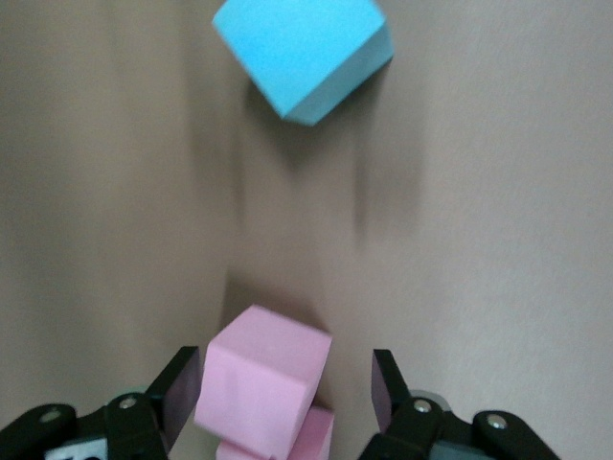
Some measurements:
I need the image direction: is the pink cube at pixel (x=311, y=446) up or down from the block at pixel (x=264, y=361) in this shot?
Answer:
Down
Are my jaws positioned on the left of the pink cube at pixel (x=311, y=446)?
Answer:
Yes
Should the robot move its gripper left or right to get away from the block at pixel (x=264, y=361)?
Answer:
Right
moving the gripper 0.1 meters forward: do the fingertips end up short of the block at pixel (x=264, y=361)?
Answer:
No
